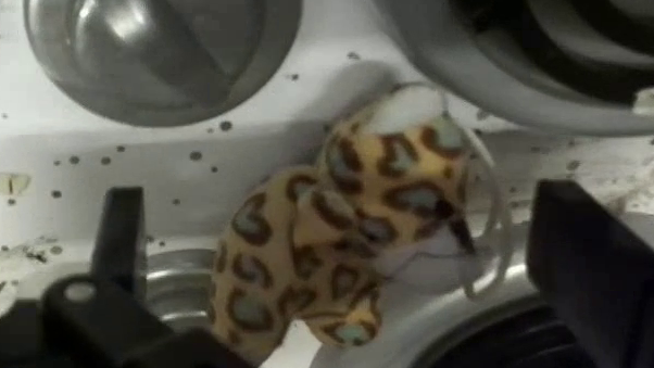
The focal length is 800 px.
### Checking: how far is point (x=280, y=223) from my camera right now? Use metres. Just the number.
0.156

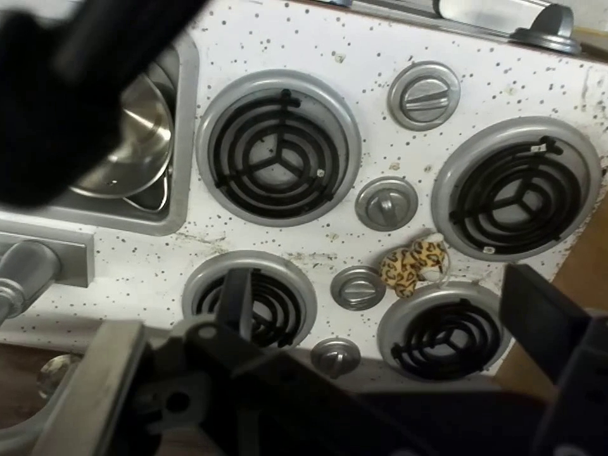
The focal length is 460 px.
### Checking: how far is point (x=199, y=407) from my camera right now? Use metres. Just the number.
0.101

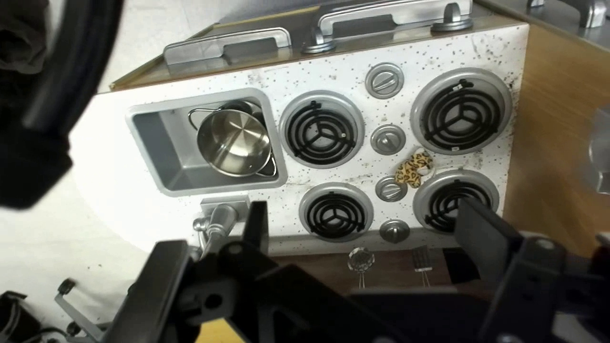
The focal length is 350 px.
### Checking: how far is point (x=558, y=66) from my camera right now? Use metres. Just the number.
0.391

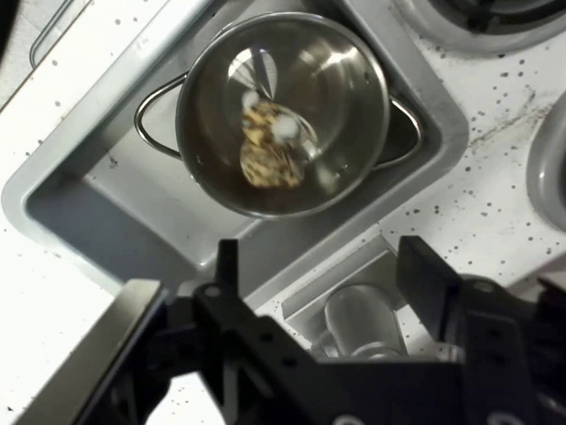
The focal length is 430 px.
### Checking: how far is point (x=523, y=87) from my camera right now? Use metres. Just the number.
0.257

